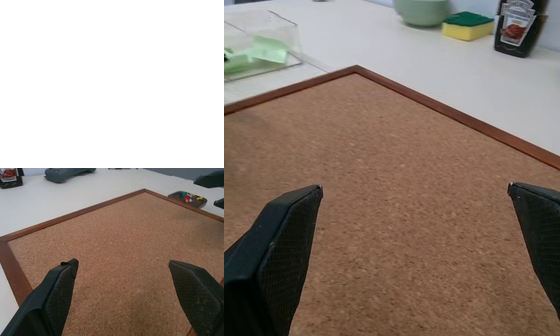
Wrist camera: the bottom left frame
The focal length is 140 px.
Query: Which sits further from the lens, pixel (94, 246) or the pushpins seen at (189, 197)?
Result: The pushpins seen at (189, 197)
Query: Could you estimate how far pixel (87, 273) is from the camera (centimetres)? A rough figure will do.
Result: Approx. 18 centimetres
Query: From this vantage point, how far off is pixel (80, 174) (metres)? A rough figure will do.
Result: Approx. 0.56 metres
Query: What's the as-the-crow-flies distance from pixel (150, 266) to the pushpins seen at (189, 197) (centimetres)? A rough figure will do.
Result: Approx. 31 centimetres
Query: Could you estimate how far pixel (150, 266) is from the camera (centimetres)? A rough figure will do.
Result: Approx. 19 centimetres
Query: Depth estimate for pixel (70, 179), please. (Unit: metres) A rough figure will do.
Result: Approx. 0.51 metres
